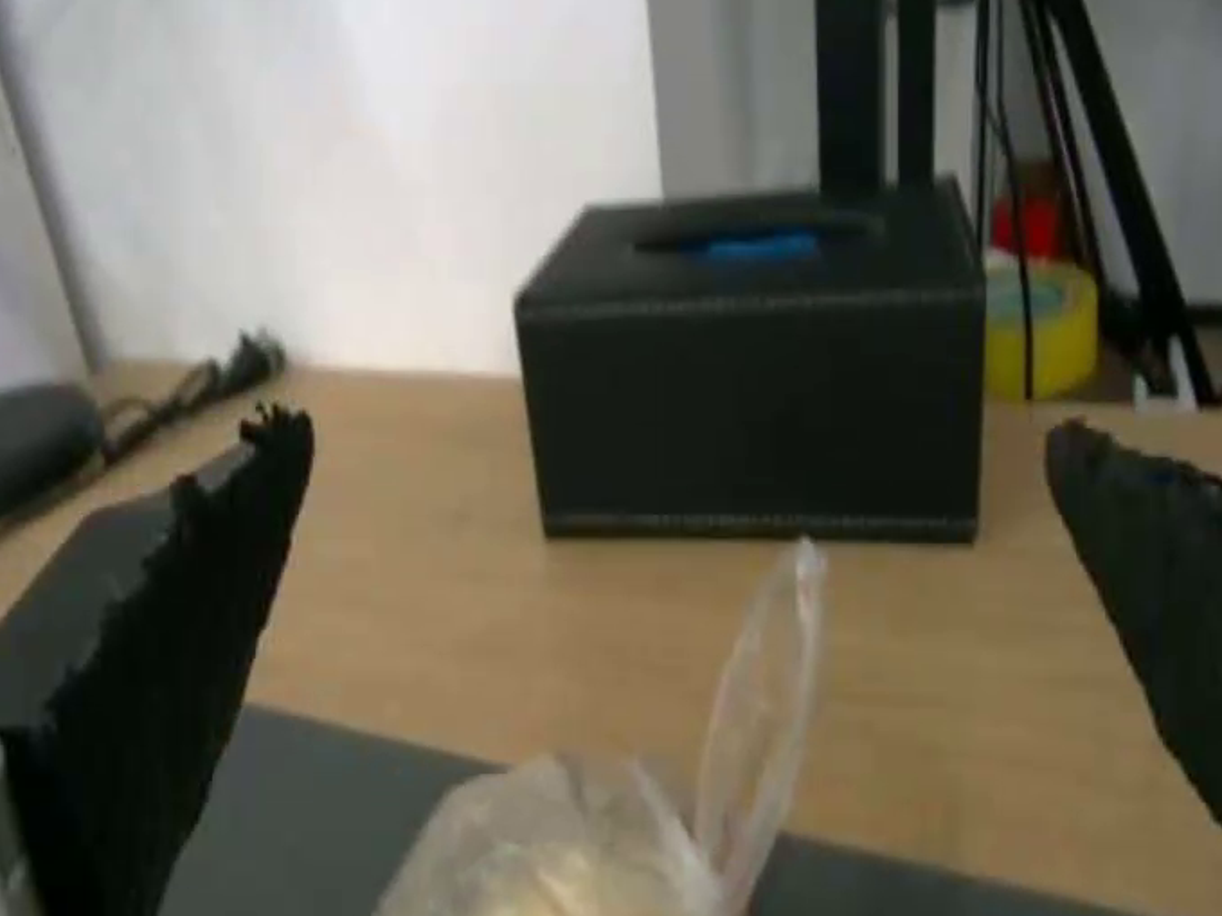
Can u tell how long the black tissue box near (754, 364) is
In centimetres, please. Approx. 19.8 cm
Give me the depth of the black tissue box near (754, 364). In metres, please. Approx. 0.378 m
